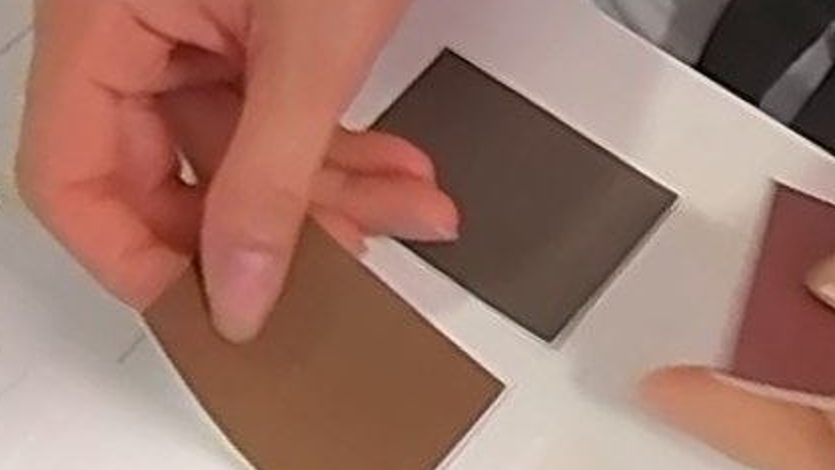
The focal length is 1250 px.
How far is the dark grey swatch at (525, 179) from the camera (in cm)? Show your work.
Edges: (377, 117), (616, 273)
Real size ≈ 6.4 cm
Size in pixels = √((616 − 377)² + (273 − 117)²) = 285 px
Distance from the camera = focal length × real size / size in pixels = 1250 × 6.4 / 285 = 28.1 cm
